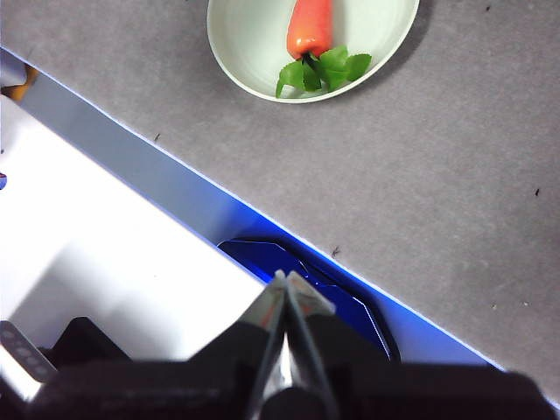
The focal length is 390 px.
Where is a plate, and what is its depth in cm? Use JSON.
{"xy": [248, 30], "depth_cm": 40.6}
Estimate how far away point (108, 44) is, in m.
0.45
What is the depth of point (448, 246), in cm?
31.8
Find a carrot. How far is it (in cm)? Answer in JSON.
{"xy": [310, 30], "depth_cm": 34.4}
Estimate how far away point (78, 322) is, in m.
0.39
